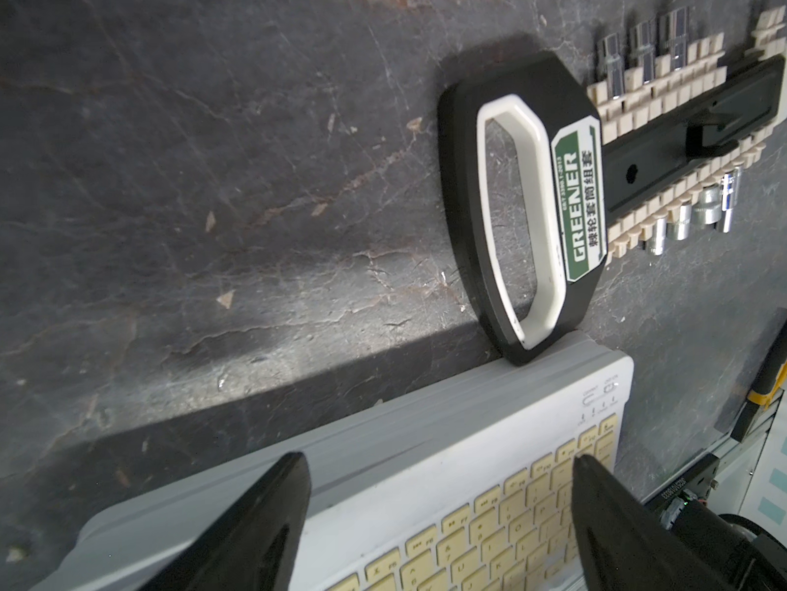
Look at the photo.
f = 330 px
<question>Say the move that gets the fingers lined up with the yellow keypad at (418, 569). Use cm. Round it.</question>
<answer>left by 1 centimetre / down by 7 centimetres</answer>
